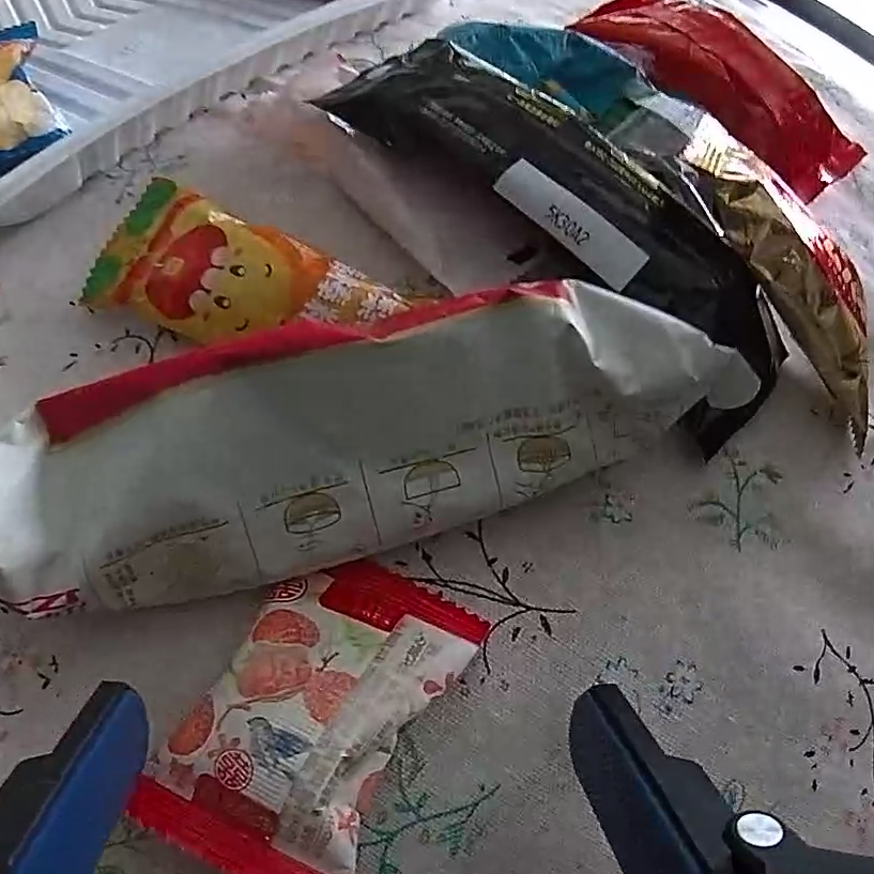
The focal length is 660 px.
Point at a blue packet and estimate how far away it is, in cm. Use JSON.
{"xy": [0, 117], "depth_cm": 18.4}
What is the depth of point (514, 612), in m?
0.15
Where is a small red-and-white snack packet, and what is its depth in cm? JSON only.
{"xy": [261, 782], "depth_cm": 12.1}
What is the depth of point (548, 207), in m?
0.15
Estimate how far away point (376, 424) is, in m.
0.13
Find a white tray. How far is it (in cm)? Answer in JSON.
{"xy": [137, 44], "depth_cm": 25.5}
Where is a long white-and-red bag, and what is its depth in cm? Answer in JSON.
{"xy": [291, 449], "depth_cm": 13.3}
